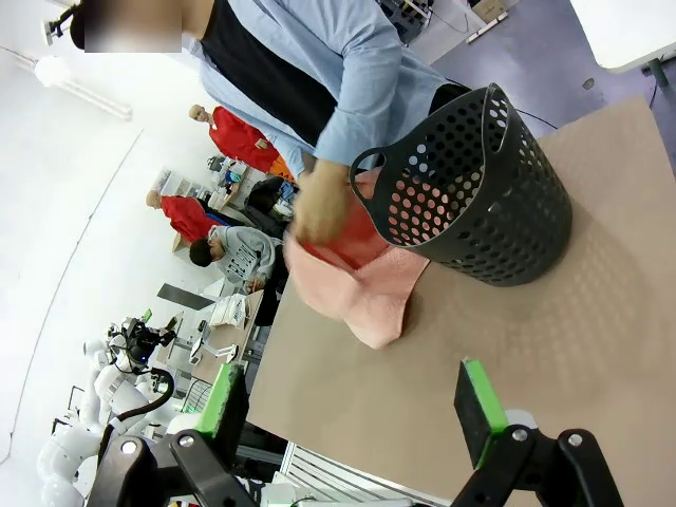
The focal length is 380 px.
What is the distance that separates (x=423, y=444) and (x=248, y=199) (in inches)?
153.73

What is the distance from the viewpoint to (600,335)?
14.83 inches

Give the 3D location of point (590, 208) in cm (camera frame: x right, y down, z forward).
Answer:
(35.3, -7.4, 45.5)

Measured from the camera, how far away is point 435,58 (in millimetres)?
3274

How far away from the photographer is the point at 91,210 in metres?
4.128

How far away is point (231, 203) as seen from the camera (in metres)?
4.612

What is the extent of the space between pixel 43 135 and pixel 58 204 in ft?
3.328

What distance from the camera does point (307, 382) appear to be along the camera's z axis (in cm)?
91.2

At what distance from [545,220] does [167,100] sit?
16.926 feet

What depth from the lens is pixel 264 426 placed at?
1.009 m

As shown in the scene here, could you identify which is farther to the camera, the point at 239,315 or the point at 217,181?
the point at 217,181

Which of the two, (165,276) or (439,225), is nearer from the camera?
(439,225)

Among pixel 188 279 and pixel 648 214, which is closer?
pixel 648 214

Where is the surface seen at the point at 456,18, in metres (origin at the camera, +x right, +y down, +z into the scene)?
(1.071, -2.235, 2.907)

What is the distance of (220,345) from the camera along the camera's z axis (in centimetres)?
238.5

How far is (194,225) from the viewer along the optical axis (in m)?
3.748

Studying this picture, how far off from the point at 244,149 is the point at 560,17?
282.9 centimetres

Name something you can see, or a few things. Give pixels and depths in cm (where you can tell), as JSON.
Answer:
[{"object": "basket", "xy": [486, 200], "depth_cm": 37.6}, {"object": "towel", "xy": [359, 280]}]
